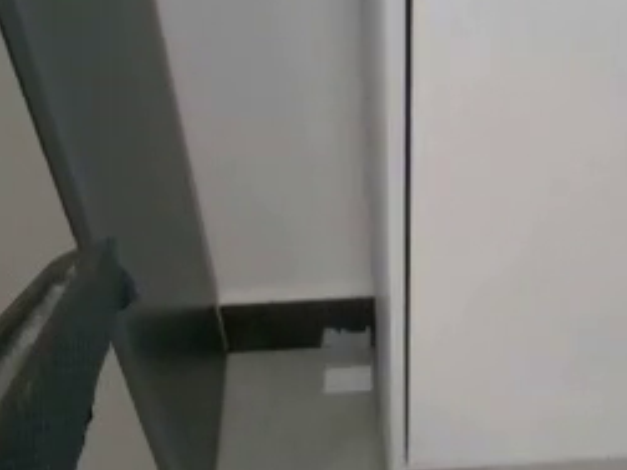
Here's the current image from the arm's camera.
The surface at (546,21) appears at a camera distance of 0.375 m.
The surface at (155,138) sits 0.618 m from the camera.
Measured from the camera, the farther of the surface at (88,31) and the surface at (491,463) is the surface at (491,463).
From where the picture was taken, the surface at (476,379) is about 0.547 m away.
The distance from the camera to the surface at (16,118) is 0.402 m.
The camera is separated from the surface at (299,207) by 0.780 m.
